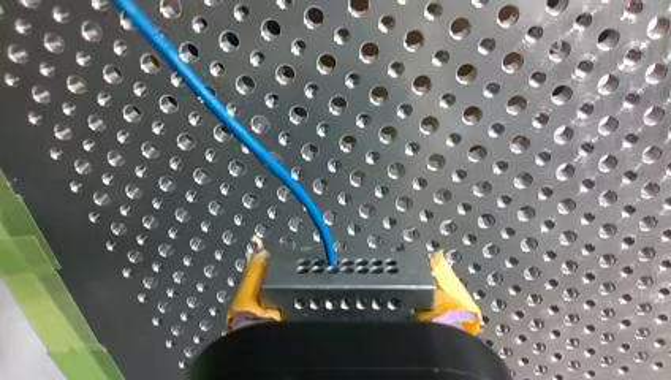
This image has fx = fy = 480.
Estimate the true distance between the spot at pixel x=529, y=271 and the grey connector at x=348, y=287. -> Approximately 20 cm
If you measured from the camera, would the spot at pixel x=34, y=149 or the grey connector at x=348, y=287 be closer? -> The grey connector at x=348, y=287
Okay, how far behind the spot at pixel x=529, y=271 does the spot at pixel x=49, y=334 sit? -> Approximately 5 cm
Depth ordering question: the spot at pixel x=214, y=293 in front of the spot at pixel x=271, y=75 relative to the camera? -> No
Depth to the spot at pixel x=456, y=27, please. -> Approximately 21 cm
